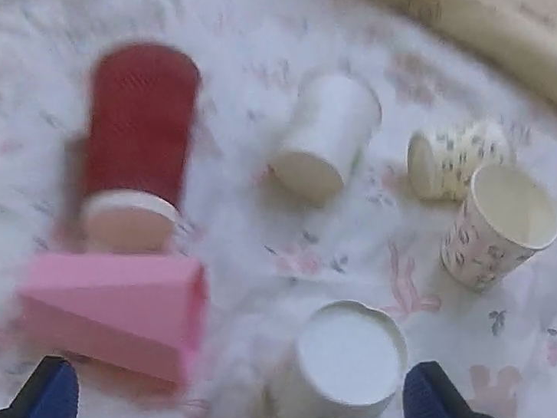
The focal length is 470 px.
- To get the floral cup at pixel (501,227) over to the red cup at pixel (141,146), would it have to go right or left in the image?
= left
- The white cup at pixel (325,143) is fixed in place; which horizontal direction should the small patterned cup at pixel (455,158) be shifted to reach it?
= left
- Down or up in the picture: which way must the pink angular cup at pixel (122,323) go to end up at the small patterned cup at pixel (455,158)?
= up
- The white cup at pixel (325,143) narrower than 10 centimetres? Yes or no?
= yes
